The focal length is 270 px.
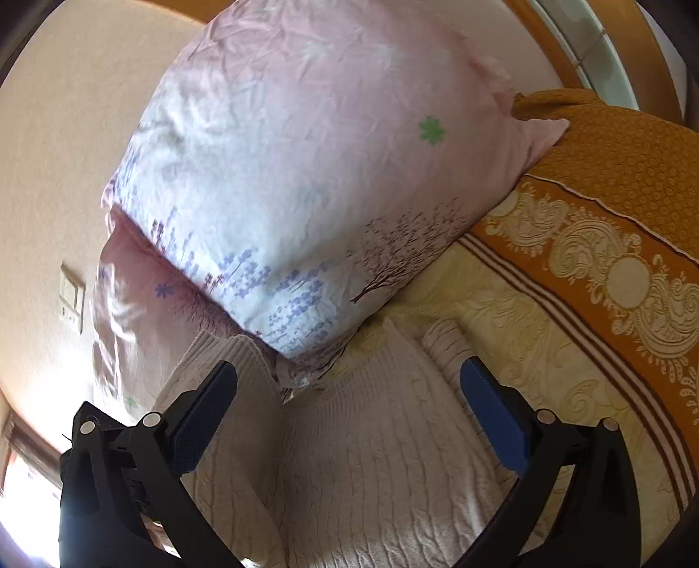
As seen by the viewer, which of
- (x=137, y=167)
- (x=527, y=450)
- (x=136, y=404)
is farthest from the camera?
(x=136, y=404)

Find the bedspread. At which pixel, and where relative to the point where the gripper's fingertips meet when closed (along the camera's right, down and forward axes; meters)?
(524, 315), offset (0.121, -0.014, 0.029)

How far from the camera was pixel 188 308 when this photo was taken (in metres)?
0.301

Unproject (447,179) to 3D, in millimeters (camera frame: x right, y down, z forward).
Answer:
(80, -84, 196)

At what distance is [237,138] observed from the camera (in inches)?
7.02

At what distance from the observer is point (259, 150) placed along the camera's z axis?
0.181 metres

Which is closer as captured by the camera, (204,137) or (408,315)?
(204,137)

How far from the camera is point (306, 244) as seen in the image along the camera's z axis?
22.2cm

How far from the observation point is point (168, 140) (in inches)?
7.34

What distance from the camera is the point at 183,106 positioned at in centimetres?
16.9

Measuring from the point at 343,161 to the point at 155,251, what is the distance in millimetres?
293

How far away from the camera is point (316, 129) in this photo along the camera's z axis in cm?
17.1

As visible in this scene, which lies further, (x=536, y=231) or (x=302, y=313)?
(x=302, y=313)

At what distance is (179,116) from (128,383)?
0.358 meters

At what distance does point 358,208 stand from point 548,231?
0.158m

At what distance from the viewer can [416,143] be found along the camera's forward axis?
178mm

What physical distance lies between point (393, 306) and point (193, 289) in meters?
0.263

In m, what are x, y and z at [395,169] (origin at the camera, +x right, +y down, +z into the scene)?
(0.035, -0.086, 0.187)
